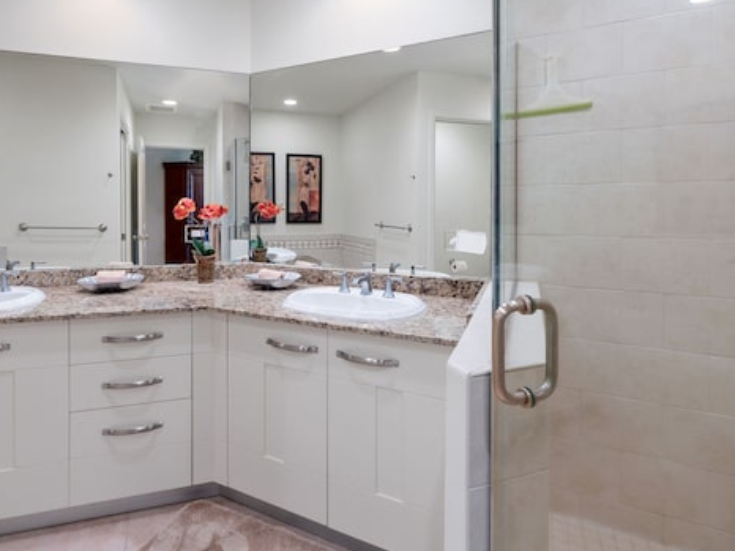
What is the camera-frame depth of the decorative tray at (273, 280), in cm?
230.5
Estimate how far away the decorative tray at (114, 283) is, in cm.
221.7
